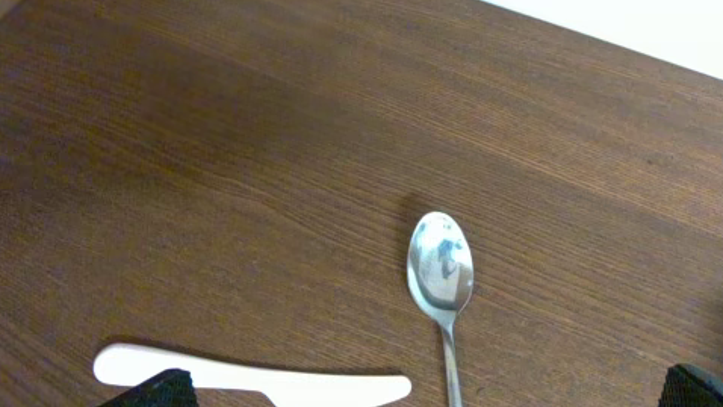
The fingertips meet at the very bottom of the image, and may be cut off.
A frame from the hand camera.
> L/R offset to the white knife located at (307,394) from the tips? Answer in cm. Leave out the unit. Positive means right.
-7.0
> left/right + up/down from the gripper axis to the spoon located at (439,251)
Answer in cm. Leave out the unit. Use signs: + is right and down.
(0.4, 7.5)
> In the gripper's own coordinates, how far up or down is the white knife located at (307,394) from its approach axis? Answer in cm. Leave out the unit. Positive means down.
13.7
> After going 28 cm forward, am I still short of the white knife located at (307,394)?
no
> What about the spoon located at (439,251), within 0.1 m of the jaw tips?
no
